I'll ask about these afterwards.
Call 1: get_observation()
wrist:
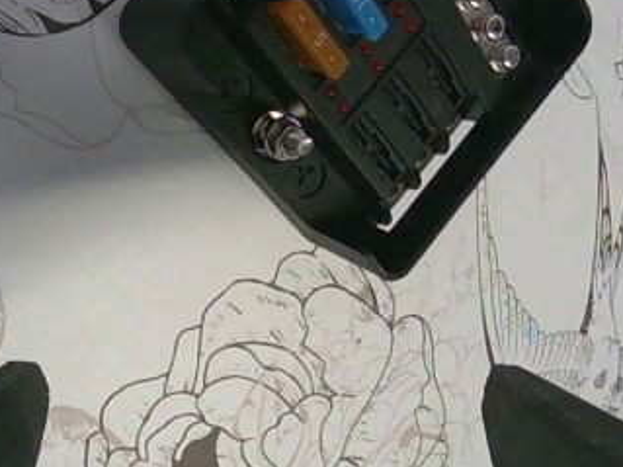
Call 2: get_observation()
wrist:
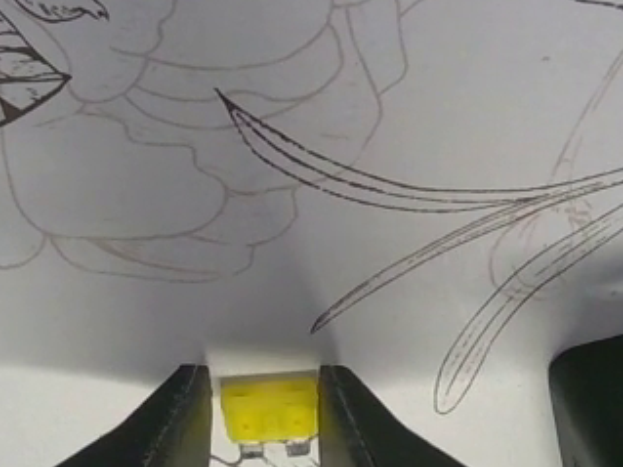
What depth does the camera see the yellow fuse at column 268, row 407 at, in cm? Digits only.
15.0
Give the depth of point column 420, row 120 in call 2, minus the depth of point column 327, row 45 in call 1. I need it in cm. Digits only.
-2.8
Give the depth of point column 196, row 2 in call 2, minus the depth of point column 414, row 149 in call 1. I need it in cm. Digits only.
-7.2
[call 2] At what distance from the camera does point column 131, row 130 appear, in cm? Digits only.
12.7
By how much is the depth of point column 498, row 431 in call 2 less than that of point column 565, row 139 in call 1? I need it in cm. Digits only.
10.3
